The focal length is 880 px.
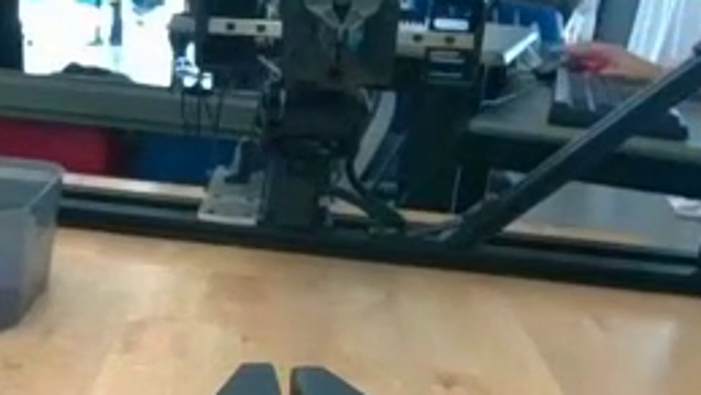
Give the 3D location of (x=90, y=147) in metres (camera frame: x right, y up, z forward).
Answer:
(-0.745, 0.145, 2.445)

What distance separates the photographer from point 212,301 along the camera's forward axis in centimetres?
62.7

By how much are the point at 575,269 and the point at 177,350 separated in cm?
38.0

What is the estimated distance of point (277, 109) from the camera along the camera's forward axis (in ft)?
2.38

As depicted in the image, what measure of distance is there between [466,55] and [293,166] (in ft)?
0.66

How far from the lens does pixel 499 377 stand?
0.57 m

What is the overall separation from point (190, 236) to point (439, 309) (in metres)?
0.22

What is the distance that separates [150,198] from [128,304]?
0.697ft

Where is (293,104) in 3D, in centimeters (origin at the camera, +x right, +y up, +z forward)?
(-4.9, 7.5, 72.1)

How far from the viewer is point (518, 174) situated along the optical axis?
1132mm

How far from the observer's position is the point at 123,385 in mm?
486

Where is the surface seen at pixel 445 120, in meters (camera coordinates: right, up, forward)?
(0.109, 0.092, 1.113)

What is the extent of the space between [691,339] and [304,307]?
0.927 ft

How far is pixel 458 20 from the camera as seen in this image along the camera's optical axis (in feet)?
1.99

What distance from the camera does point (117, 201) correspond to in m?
0.79

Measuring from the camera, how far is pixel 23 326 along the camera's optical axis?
1.776 ft

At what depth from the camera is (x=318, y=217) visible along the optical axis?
2.508 ft

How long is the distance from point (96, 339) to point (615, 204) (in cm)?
69.7
